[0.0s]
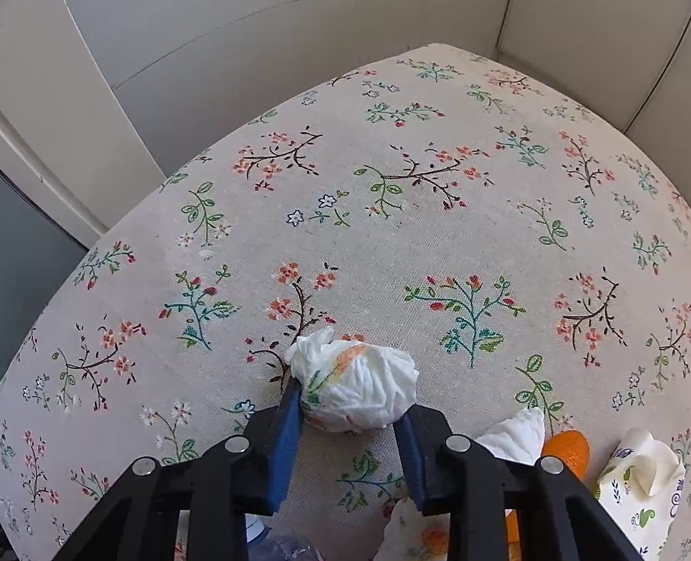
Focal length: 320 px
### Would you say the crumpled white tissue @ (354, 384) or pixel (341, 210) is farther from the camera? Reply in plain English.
Pixel (341, 210), I'd say.

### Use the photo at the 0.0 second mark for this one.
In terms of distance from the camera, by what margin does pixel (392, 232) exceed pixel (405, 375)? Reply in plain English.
Around 6.0 centimetres deeper.

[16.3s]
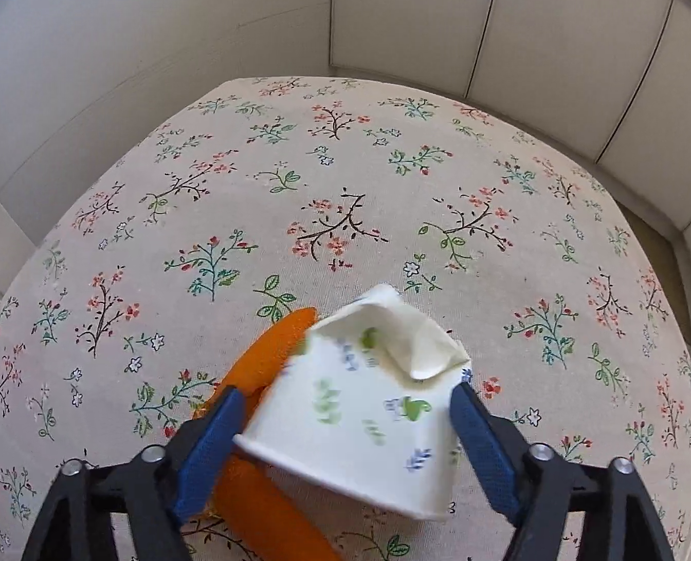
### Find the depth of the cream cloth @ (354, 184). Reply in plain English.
19.8 centimetres or so.

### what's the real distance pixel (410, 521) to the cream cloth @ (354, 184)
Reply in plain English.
Just about 19.1 centimetres.

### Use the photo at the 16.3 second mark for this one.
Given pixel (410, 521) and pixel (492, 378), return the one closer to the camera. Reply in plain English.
Pixel (410, 521) is nearer the lens.

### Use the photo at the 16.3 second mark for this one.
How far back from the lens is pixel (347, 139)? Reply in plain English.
22.4 centimetres, roughly.

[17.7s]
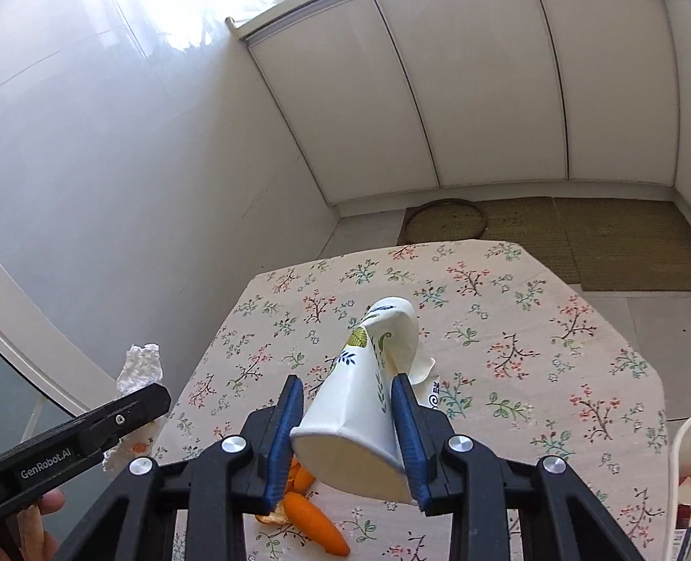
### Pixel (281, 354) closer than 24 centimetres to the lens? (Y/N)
N.

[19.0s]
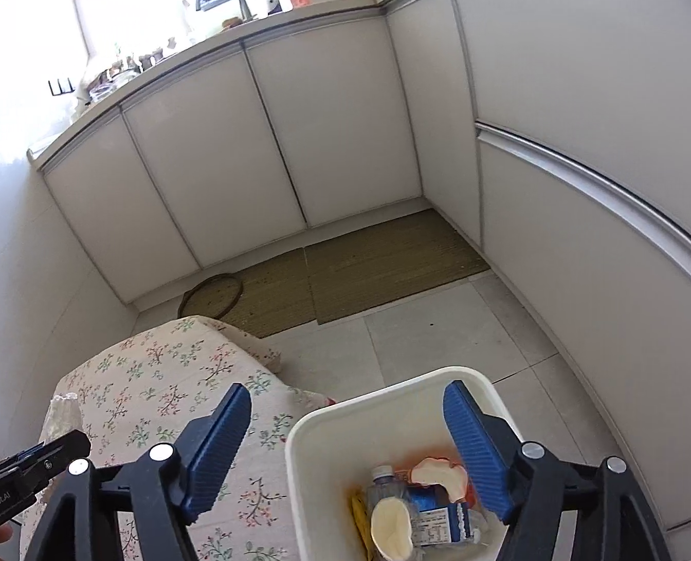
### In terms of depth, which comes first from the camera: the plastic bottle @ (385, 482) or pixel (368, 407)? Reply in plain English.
Pixel (368, 407) is nearer the lens.

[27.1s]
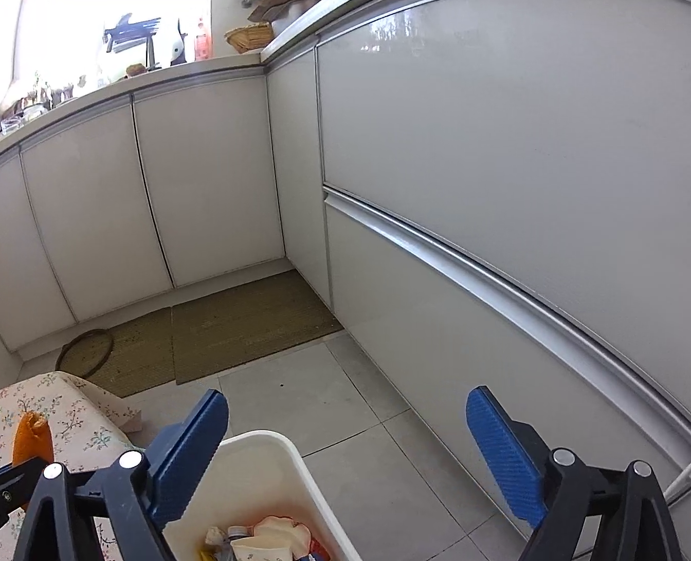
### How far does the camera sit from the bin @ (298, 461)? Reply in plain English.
27.9 centimetres, roughly.

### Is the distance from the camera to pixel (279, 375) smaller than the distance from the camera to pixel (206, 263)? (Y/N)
Y.

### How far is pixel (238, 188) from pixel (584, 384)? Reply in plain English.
Somewhere around 95.8 centimetres.

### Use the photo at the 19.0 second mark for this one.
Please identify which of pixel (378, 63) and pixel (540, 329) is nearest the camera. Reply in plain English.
That's pixel (540, 329).

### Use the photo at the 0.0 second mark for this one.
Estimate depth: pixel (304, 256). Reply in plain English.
It's 15.1 centimetres away.

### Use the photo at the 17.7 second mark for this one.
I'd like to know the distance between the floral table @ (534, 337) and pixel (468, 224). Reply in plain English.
~64.1 centimetres

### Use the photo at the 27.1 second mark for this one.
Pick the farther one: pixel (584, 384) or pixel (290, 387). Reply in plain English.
The more distant is pixel (290, 387).

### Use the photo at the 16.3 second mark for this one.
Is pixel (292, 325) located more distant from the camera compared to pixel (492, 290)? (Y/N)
N.

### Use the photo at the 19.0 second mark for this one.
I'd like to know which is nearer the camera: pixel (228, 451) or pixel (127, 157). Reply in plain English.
Closer: pixel (228, 451)

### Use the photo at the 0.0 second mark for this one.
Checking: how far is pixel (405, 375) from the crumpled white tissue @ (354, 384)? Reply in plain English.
It comes to 1.7 centimetres.

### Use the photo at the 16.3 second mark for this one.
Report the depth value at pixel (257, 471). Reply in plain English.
That's 10.2 centimetres.

